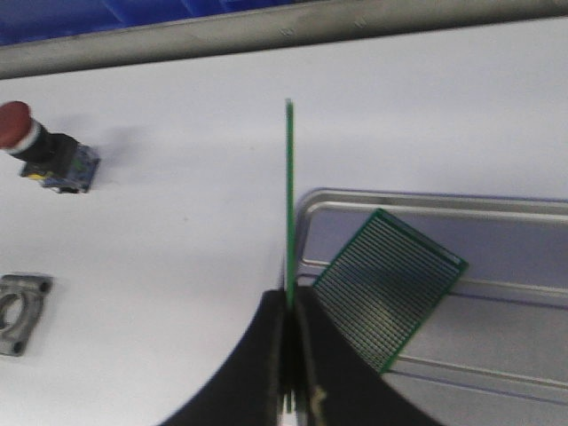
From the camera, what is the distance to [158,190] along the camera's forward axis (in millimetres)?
324

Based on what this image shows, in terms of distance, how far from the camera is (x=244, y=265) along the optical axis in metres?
0.276

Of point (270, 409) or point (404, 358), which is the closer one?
point (270, 409)

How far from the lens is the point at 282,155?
30.4 centimetres

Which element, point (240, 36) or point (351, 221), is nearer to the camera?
point (351, 221)

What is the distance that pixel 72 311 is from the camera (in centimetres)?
29.9

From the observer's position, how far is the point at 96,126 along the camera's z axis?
1.228 feet

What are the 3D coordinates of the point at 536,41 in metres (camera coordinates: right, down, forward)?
(0.165, -0.105, 0.285)

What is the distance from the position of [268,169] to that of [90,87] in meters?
0.209

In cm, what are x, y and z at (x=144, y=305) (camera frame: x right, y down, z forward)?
(-8.9, 6.7, 28.5)

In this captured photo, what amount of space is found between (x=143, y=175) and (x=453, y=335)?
0.239 metres

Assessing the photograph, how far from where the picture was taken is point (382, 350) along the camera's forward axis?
22.8 centimetres

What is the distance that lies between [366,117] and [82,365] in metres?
0.245

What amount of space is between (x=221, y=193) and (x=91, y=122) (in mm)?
155

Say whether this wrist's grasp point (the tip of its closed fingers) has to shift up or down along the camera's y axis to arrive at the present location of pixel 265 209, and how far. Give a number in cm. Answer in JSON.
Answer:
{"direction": "up", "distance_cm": 2.7}

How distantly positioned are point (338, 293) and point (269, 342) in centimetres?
16.7

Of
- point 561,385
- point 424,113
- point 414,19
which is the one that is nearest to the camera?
point 561,385

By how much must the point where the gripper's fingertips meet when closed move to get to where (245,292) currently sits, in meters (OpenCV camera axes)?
(-0.025, 0.023, 0.152)

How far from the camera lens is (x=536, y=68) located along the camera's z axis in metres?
0.276

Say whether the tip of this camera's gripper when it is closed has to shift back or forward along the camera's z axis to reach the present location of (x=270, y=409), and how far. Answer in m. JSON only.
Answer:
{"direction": "back", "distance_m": 0.052}

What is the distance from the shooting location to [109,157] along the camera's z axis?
1.159ft

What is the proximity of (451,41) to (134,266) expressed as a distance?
268 millimetres

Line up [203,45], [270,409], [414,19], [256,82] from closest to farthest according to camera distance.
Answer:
1. [270,409]
2. [414,19]
3. [256,82]
4. [203,45]

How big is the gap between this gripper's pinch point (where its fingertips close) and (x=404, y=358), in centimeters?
13.2

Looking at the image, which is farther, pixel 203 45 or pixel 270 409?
pixel 203 45

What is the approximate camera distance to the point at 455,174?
0.261 meters

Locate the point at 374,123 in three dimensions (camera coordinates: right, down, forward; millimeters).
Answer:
(62, -53, 294)
